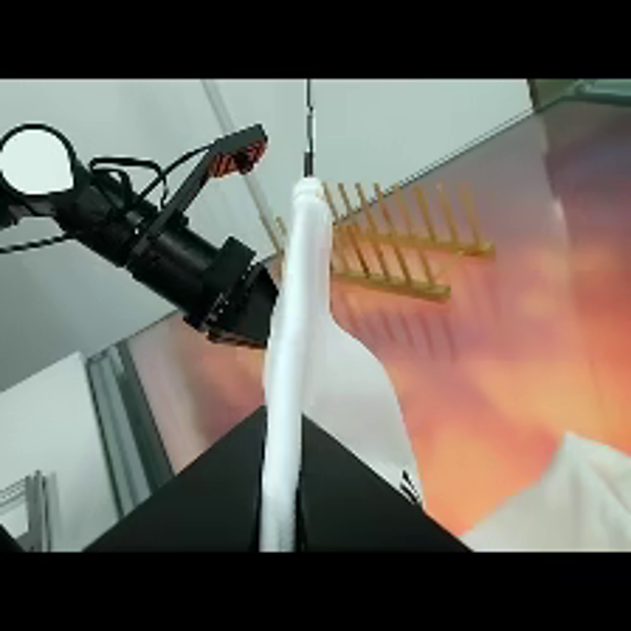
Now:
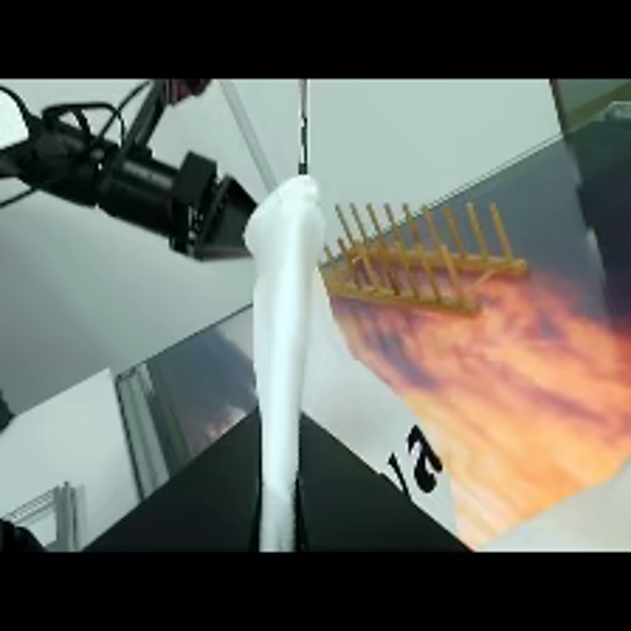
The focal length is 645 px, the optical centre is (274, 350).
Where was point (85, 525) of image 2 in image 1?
[58, 514]
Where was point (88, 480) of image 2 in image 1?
[60, 468]
